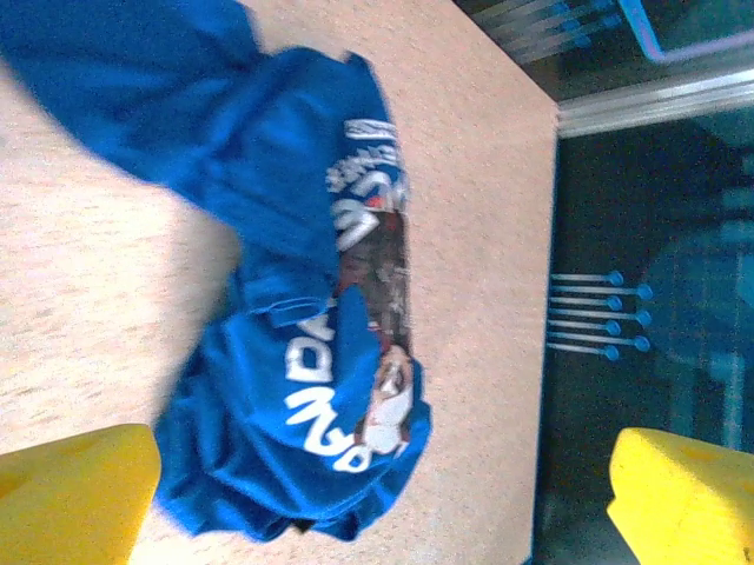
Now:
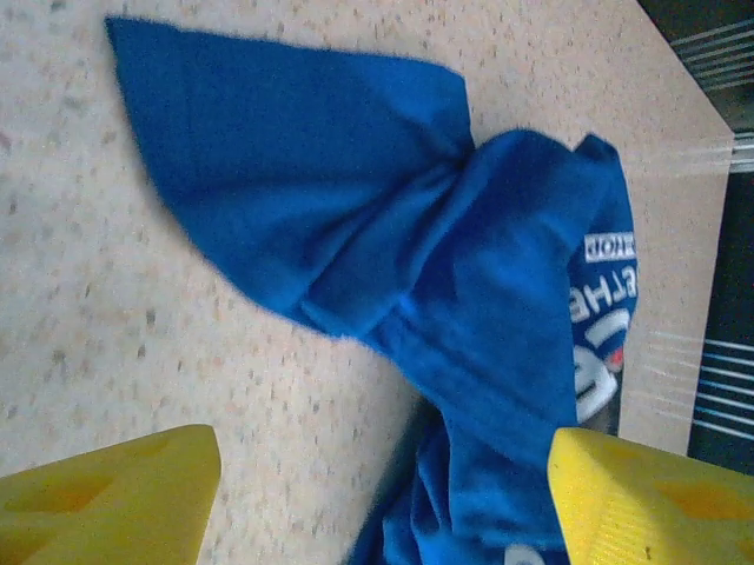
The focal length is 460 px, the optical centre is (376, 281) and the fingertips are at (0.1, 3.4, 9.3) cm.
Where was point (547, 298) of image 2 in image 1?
[306, 149]
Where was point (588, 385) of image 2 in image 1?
[352, 223]
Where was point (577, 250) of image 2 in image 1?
[339, 128]
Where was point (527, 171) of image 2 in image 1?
[296, 70]
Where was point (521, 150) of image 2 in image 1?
[296, 58]
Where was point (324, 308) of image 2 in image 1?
[139, 154]
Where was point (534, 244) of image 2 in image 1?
[297, 114]
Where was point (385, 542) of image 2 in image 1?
[205, 343]
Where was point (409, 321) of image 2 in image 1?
[213, 176]
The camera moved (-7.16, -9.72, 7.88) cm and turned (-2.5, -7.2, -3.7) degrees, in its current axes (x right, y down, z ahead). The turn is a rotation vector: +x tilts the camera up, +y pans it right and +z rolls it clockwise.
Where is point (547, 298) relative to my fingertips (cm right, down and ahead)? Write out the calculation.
Match in image 1: (306, 149)
Lens distortion: small
Corrected for the turn = (306, 149) rotated by (2.5, 7.2, 3.7) degrees = (373, 126)
Disparity in x = 373 - 547 = -174 px
Pixels from centre = 373 - 376 = -3 px
Depth = (focal length * move right - pixels from centre * move ahead) / disparity = (460 * (-7.16) - (-3) * 7.88) / (-174) = (-3293.6 - (-23.64)) / (-174) = -3269.96 / (-174) = 18.8 cm
Right of the camera = (x - centre x) * depth / focal length = (547 - 376) * 18.8 / 460 = 7.0 cm
Down from the camera = (y - centre y) * depth / focal length = (298 - 281) * 18.8 / 460 = 0.7 cm
From the fingertips = (right, down, depth) - fingertips = (7.0, 0.7, 18.8) - (0.1, 3.4, 9.3) = (6.9, -2.7, 9.5) cm
Would closing now pinch that exact spot? no
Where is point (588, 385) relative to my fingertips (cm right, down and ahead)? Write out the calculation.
Match in image 1: (352, 223)
Lens distortion: small
Corrected for the turn = (352, 223) rotated by (2.5, 7.2, 3.7) degrees = (414, 203)
Disparity in y = 203 - 385 = -182 px
Pixels from centre = 203 - 281 = -78 px
Depth = (focal length * move down - pixels from centre * move ahead) / disparity = (460 * (-9.72) - (-78) * 7.88) / (-182) = (-4471.2 - (-614.64)) / (-182) = -3856.56 / (-182) = 21.2 cm
Right of the camera = (x - centre x) * depth / focal length = (588 - 376) * 21.2 / 460 = 9.8 cm
Down from the camera = (y - centre y) * depth / focal length = (385 - 281) * 21.2 / 460 = 4.8 cm
From the fingertips = (right, down, depth) - fingertips = (9.8, 4.8, 21.2) - (0.1, 3.4, 9.3) = (9.7, 1.4, 11.9) cm
Would closing now pinch that exact spot? no
